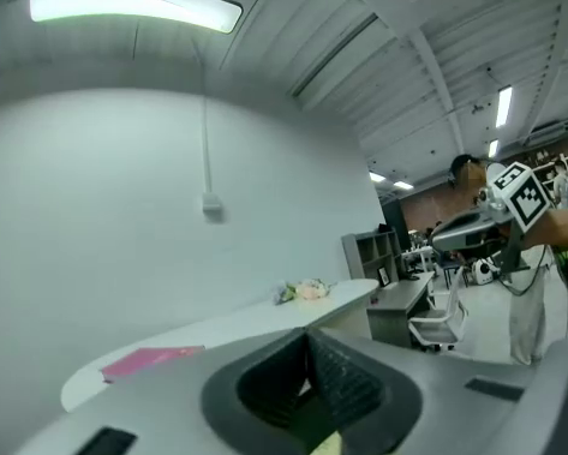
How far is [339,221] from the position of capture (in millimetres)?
1501

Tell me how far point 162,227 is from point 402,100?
2.88 meters

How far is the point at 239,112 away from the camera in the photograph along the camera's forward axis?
1238 millimetres

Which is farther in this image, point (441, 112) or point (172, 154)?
point (441, 112)

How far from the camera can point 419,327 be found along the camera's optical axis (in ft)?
3.37

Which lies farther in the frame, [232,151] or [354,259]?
[354,259]

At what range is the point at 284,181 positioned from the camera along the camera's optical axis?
128.2 cm

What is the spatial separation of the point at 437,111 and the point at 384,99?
108.8 cm

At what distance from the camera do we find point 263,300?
96.0 cm

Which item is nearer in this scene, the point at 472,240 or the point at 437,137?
the point at 472,240

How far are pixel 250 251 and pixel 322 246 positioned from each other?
0.56m

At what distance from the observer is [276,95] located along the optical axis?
60.52 inches

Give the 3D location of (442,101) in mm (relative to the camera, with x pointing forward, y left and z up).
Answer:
(1595, -2032, 1747)

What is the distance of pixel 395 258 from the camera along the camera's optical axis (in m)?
1.76

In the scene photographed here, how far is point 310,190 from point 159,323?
4.193 feet

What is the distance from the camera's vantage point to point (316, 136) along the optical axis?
1675 mm

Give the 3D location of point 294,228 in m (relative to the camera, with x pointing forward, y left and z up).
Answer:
(1.221, -0.072, -0.008)

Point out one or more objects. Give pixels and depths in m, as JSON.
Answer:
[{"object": "table", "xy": [225, 324], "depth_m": 0.641}]
